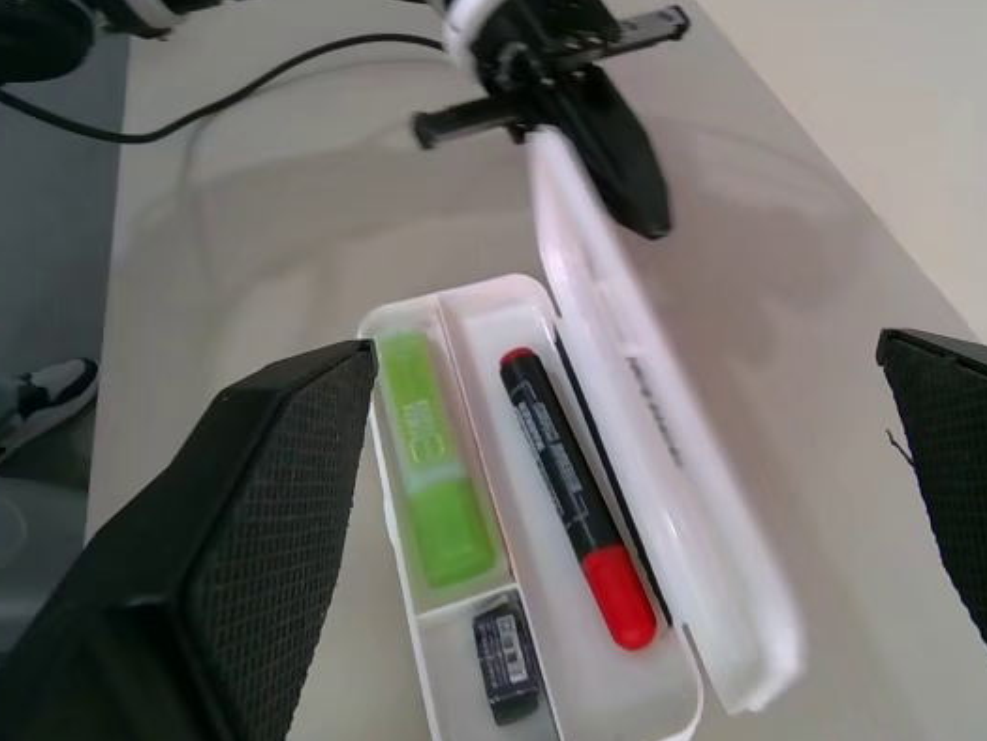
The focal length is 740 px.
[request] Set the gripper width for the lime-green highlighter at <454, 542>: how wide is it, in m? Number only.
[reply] 0.023
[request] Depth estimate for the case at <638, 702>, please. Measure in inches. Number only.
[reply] 9.8
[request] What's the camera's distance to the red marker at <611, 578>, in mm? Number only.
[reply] 248
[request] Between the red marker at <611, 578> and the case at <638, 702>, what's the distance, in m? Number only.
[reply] 0.045
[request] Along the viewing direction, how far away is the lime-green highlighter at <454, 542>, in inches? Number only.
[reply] 10.4
